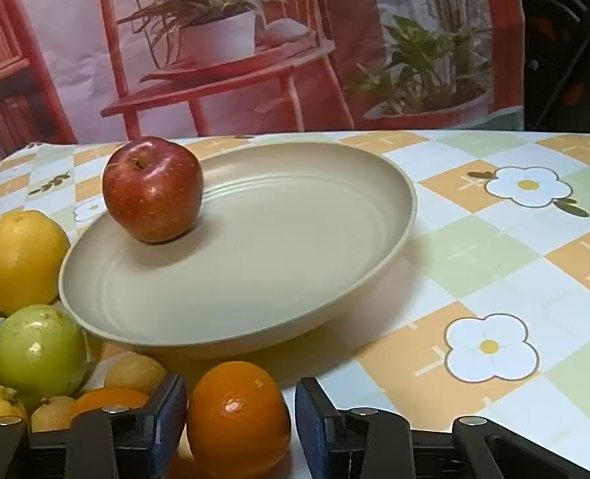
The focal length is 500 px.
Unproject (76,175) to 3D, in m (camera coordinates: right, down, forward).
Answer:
(-0.220, -0.068, 0.469)

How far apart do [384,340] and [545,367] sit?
6.9 cm

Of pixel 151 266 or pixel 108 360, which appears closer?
pixel 108 360

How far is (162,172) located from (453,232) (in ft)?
0.539

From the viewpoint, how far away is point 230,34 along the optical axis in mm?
860

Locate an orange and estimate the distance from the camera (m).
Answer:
(238, 421), 0.123 m

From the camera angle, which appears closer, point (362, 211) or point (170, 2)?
point (362, 211)

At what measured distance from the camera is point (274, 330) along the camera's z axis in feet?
0.604

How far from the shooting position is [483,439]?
0.274ft

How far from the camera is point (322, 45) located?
3.053 ft

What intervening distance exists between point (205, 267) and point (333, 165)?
0.107 m

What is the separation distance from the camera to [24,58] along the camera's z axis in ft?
2.434

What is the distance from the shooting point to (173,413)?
0.367 ft

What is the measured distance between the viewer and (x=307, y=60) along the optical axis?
934mm

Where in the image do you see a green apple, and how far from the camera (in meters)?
(38, 352), 0.183 meters

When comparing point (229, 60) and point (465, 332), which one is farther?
point (229, 60)

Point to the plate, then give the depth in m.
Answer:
(351, 287), 0.192 m

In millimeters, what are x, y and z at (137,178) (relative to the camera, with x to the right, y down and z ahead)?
(-89, -35, 271)

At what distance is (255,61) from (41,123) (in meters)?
0.414

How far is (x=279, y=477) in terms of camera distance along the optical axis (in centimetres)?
15.6
